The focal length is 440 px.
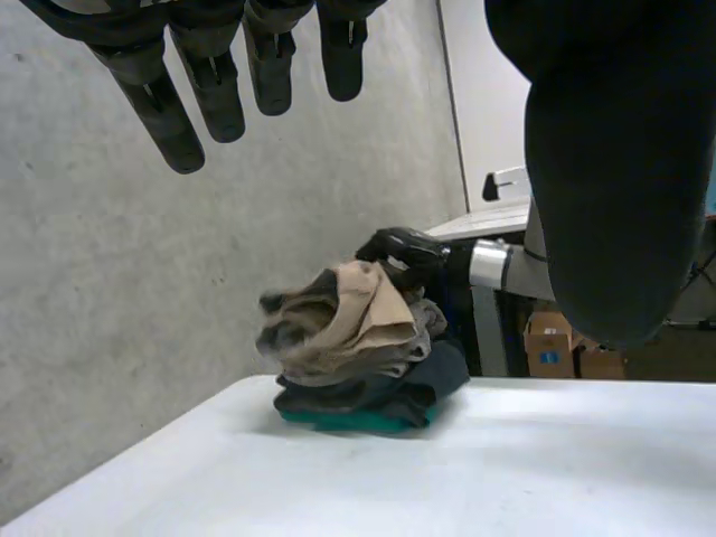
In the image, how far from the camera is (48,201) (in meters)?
0.621

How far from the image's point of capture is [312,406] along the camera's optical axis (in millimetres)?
607

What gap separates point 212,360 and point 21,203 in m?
0.414

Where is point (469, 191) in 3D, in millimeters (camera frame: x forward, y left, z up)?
(2584, -648, 474)

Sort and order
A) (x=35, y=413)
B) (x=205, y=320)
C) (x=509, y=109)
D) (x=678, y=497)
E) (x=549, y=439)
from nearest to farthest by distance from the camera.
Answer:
1. (x=678, y=497)
2. (x=549, y=439)
3. (x=35, y=413)
4. (x=205, y=320)
5. (x=509, y=109)

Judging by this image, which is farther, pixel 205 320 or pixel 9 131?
pixel 205 320

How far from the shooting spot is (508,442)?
20.10 inches

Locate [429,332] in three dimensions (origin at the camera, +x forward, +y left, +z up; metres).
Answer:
(0.580, -0.092, -0.080)

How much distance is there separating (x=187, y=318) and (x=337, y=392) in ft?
1.237

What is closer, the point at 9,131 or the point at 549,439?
the point at 549,439

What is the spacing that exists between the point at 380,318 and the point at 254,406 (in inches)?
13.73

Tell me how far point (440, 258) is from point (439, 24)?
2404mm

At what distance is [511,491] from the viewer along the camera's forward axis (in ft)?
1.403

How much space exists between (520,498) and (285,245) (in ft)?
2.656

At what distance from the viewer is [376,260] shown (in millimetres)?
590

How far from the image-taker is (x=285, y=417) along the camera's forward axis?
656mm

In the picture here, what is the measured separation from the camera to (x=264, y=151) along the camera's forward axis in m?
1.052

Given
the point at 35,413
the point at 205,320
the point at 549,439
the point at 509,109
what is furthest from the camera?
the point at 509,109

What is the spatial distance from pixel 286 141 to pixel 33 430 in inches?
32.35

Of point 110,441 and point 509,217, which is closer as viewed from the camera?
point 110,441

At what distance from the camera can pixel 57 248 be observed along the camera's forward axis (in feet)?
2.053

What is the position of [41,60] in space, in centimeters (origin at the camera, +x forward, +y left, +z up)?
(63.0, 45.9, 30.6)

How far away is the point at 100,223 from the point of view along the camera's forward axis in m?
0.685
